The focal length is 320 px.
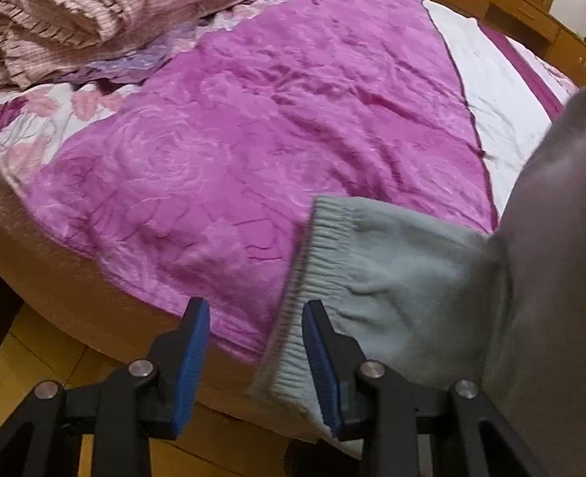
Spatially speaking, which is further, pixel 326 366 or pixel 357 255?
pixel 357 255

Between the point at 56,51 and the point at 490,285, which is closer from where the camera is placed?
the point at 490,285

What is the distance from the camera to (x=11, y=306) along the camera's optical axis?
1.661ft

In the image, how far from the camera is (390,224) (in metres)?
0.199

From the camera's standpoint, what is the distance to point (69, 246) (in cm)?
18.8

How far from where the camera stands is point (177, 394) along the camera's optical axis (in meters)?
0.069

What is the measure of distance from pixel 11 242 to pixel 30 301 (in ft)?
0.731

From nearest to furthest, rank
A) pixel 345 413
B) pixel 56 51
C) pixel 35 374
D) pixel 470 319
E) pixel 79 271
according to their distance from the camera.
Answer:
pixel 345 413, pixel 470 319, pixel 79 271, pixel 56 51, pixel 35 374

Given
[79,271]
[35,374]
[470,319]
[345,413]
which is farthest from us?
[35,374]

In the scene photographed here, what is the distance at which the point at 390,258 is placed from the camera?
197 mm

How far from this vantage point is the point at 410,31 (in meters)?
0.600

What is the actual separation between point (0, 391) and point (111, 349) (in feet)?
1.325

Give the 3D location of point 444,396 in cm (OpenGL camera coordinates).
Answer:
(4.3, -4.3, -7.4)

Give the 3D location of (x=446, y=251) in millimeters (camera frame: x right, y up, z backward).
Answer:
(102, -9, -195)

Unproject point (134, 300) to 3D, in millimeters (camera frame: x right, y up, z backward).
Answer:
(-105, -43, -194)

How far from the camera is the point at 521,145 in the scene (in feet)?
1.318

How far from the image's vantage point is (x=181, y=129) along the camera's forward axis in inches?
9.41

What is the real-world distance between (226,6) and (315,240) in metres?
0.534

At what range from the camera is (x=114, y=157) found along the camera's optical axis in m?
0.198

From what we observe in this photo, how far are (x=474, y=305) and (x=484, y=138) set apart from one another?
314mm

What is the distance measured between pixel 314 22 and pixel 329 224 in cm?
50.8

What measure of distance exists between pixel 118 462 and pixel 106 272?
0.555 ft

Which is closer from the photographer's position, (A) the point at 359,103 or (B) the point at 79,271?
(B) the point at 79,271
